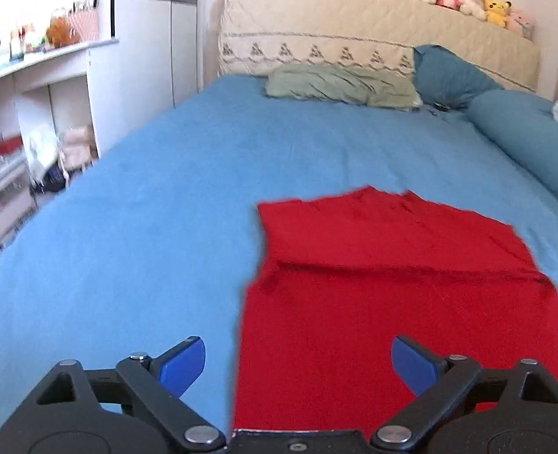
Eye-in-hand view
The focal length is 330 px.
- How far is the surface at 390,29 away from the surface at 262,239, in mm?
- Approx. 1530 millimetres.
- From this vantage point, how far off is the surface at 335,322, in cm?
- Approx. 31.9 centimetres.
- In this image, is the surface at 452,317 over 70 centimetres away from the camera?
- No.
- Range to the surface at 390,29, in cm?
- Approx. 137.6 centimetres.
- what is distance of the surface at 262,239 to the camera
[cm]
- Approx. 43.6 centimetres.
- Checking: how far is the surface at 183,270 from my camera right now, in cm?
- Approx. 38.2 centimetres.
